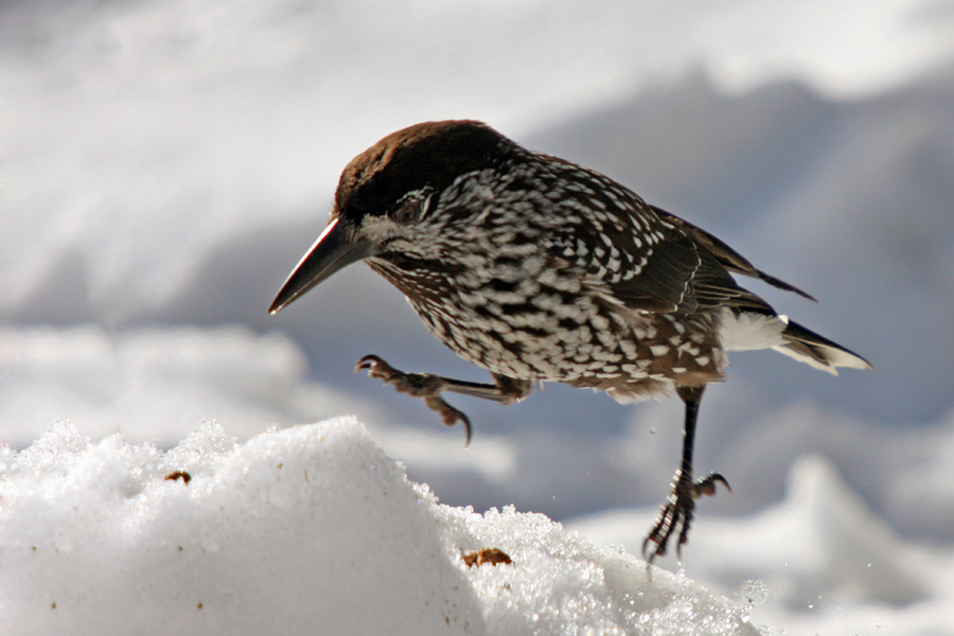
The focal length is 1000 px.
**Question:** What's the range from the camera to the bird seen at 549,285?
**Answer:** 44.4 cm

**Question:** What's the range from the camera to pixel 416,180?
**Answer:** 41.9 cm

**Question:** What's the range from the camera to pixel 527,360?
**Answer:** 45.7 cm

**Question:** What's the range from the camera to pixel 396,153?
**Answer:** 41.6 cm

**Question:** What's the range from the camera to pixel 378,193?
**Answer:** 41.3 cm

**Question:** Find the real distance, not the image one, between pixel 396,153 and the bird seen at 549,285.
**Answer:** 9.0 cm

